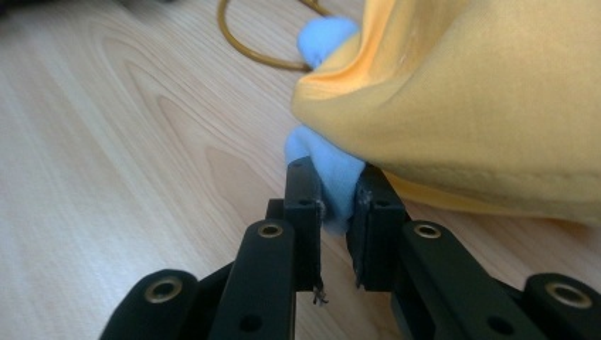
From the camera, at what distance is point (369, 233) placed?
0.257 feet

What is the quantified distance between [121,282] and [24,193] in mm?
84

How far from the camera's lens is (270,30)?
24.3 centimetres

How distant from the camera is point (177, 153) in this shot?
0.592 feet

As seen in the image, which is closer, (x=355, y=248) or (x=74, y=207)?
(x=355, y=248)

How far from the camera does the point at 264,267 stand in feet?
0.20

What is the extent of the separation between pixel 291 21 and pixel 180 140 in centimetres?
13.7

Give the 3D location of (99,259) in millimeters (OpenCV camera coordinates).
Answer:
(-97, 44, 148)

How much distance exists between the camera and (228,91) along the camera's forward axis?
0.21 metres

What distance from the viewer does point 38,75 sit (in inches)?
8.70

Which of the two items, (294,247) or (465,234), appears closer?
(294,247)

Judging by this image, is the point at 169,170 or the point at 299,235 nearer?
the point at 299,235

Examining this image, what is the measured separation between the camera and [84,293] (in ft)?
0.46

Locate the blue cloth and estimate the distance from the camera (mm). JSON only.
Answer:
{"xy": [338, 186], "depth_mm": 96}

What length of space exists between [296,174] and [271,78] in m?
0.14

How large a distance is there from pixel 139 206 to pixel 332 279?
107mm

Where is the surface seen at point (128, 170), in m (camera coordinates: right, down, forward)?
(-0.098, 0.001, 0.175)

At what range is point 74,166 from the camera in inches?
6.99
